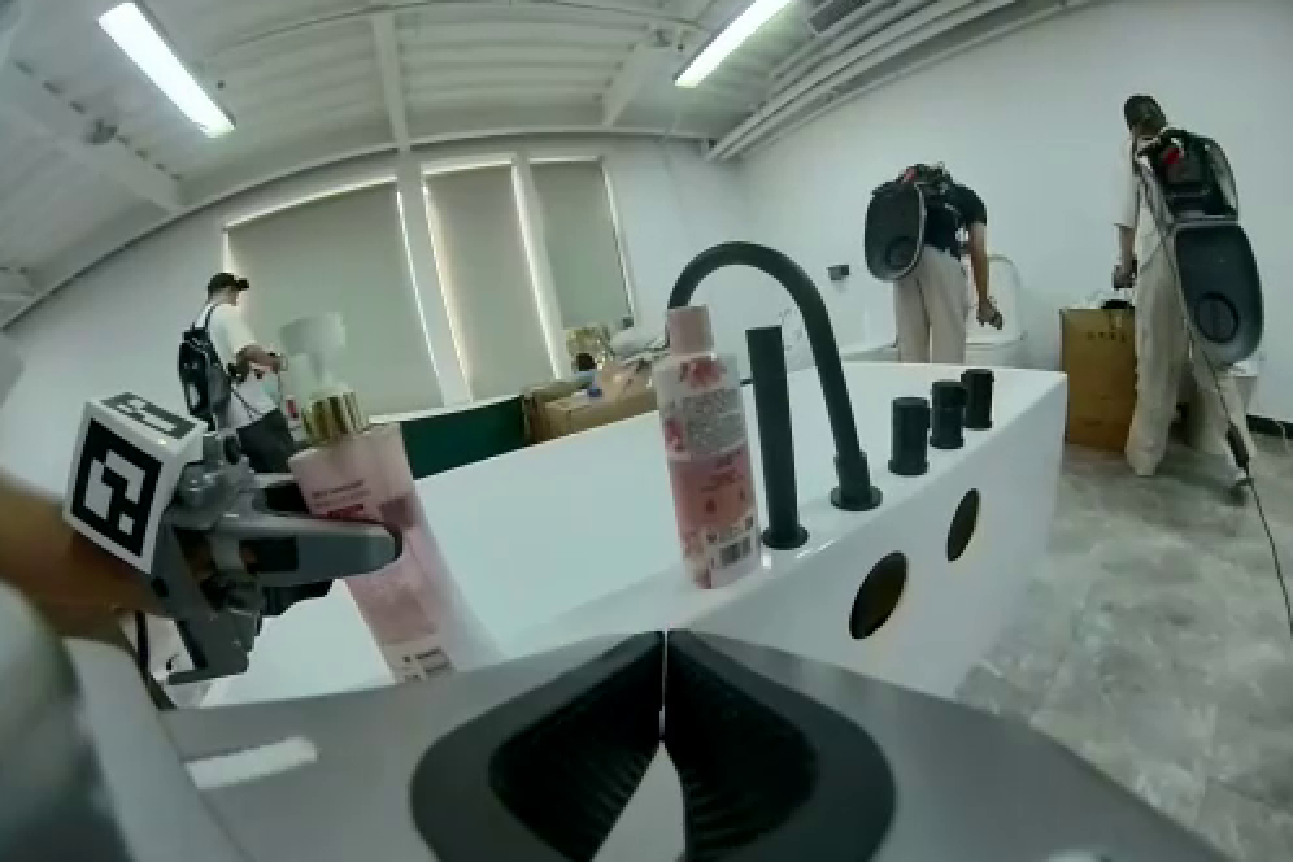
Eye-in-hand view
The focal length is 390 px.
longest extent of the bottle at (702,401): 20 cm
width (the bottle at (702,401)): 6 cm
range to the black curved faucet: 35 cm
